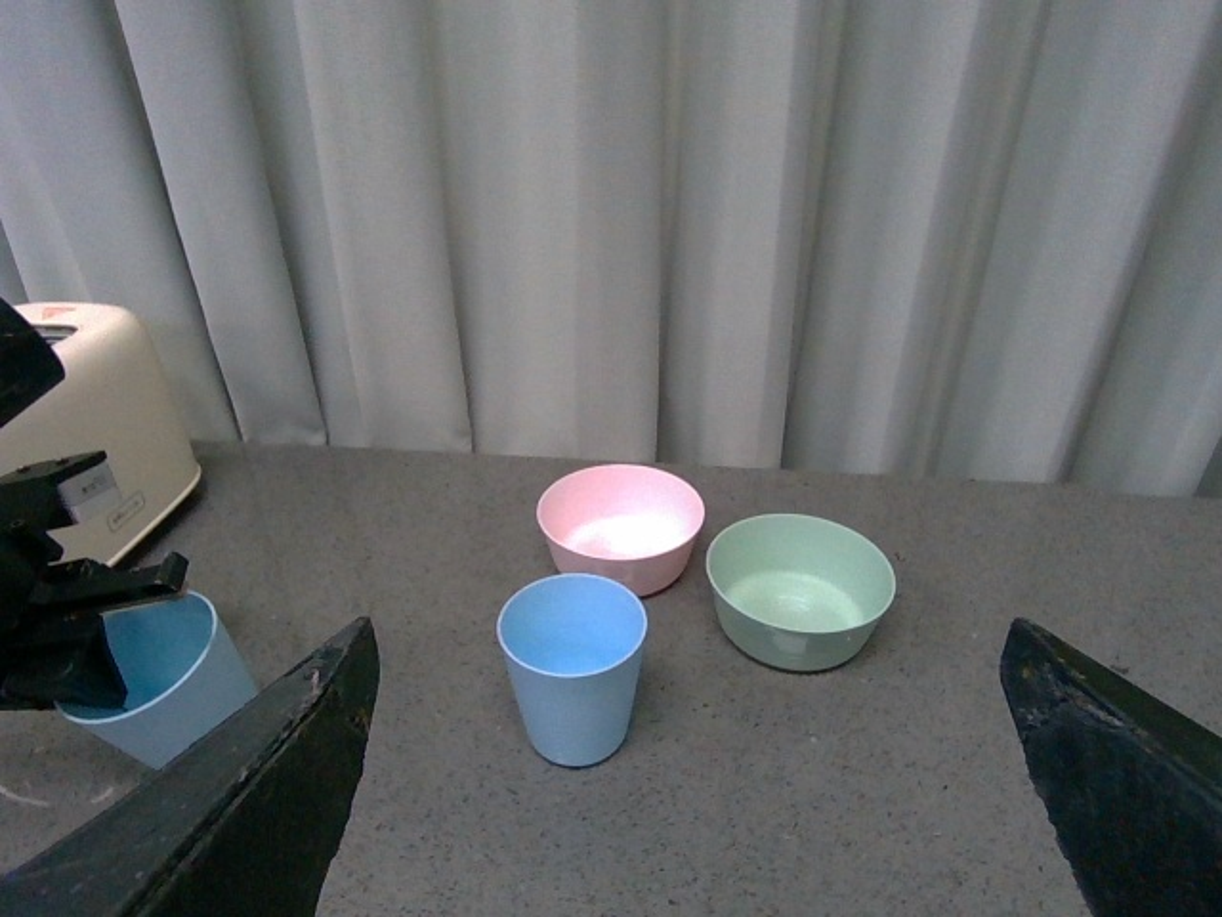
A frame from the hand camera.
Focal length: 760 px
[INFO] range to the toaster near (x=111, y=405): 21.0 inches.
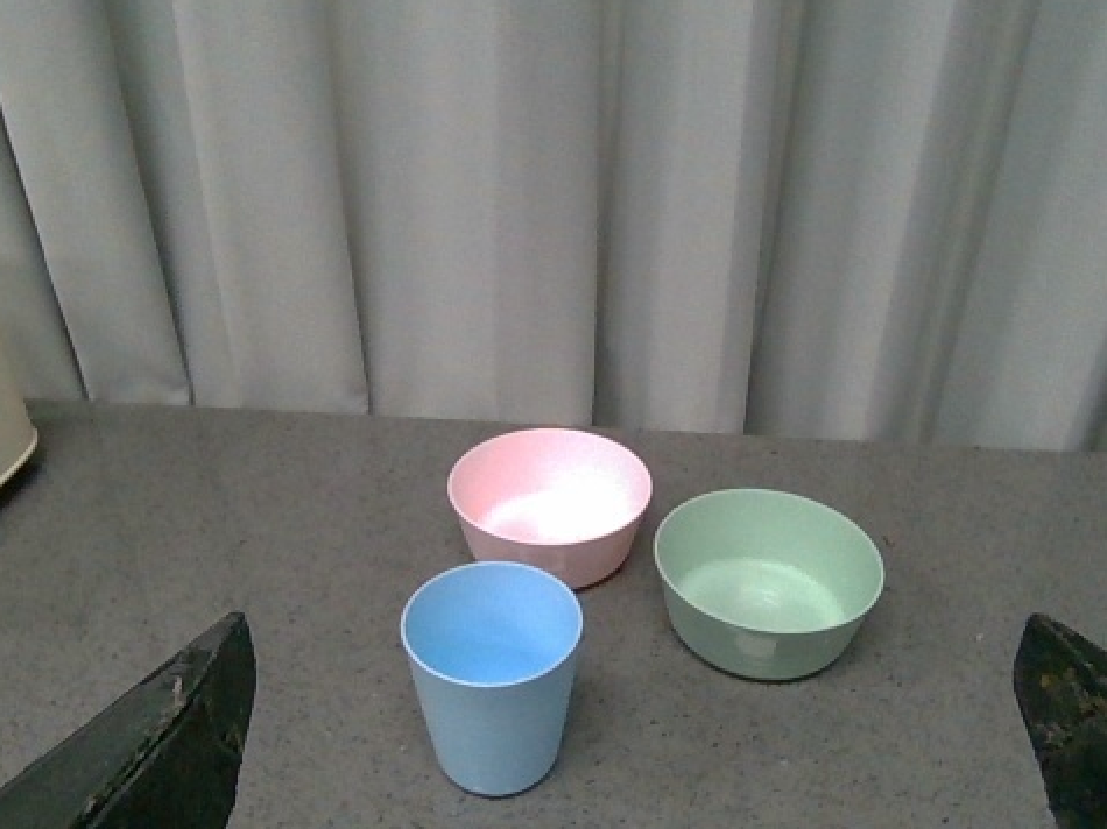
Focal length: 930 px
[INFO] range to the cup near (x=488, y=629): 17.2 inches.
